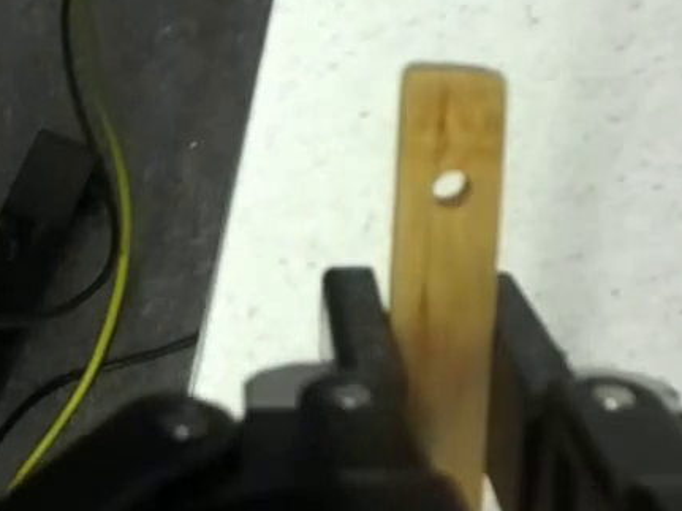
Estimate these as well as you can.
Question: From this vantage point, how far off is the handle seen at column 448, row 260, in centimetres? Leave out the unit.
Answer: 15.1

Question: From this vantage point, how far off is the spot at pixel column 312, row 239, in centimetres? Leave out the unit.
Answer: 32.5

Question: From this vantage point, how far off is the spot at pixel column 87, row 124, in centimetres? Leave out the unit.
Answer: 113.7

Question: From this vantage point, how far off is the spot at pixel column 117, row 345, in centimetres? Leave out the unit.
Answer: 115.8

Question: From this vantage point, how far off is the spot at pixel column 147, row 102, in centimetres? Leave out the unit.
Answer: 120.4

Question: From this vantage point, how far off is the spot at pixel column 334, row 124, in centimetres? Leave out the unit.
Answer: 33.2

